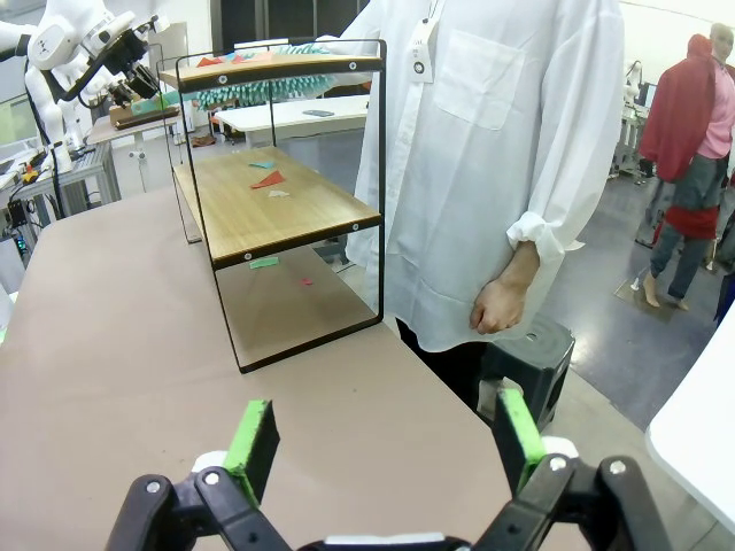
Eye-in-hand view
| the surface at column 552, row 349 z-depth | 116cm. |
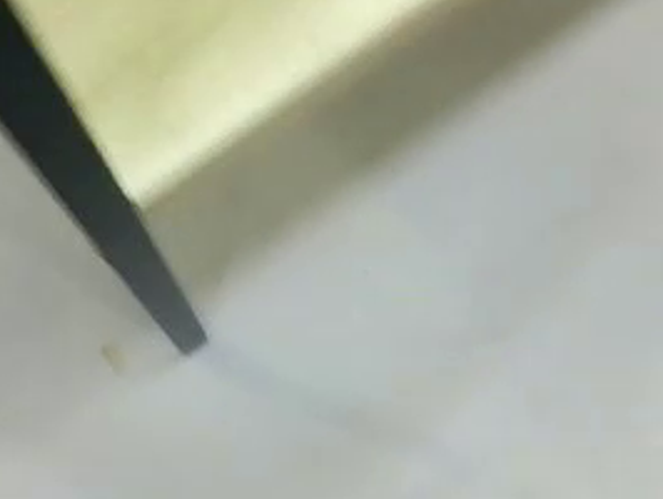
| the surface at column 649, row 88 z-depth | 36cm. |
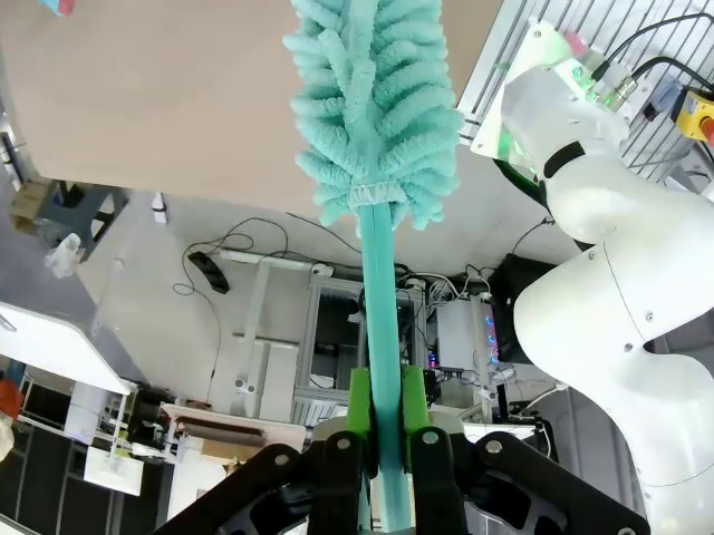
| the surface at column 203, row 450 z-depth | 176cm. |
